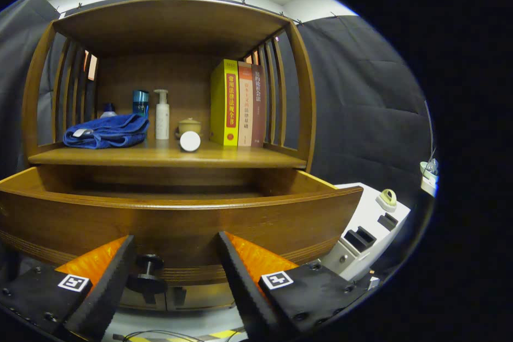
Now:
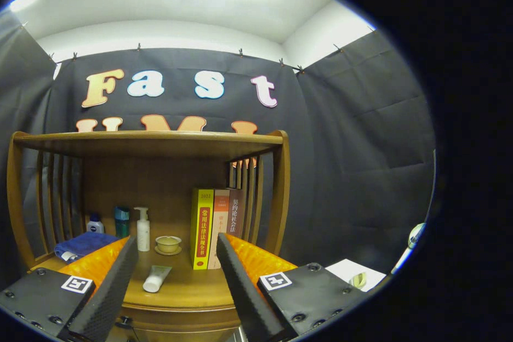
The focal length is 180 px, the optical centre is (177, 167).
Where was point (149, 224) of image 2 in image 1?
[169, 108]
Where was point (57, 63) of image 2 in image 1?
[62, 13]
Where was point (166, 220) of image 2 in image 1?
[186, 105]
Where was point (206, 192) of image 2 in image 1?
[230, 61]
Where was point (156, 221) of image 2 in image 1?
[175, 106]
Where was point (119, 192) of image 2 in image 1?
[137, 81]
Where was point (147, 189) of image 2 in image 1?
[166, 77]
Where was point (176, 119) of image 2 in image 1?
hidden
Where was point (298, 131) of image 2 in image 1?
hidden
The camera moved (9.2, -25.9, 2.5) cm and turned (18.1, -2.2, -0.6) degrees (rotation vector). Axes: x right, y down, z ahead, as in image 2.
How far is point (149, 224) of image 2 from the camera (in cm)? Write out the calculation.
Match in image 1: (169, 108)
Lens distortion: too large to triangulate
Depth by eye ≈ 60.6 cm
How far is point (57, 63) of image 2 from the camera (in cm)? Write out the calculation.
Match in image 1: (62, 13)
Lens distortion: too large to triangulate
Depth by eye ≈ 102.1 cm
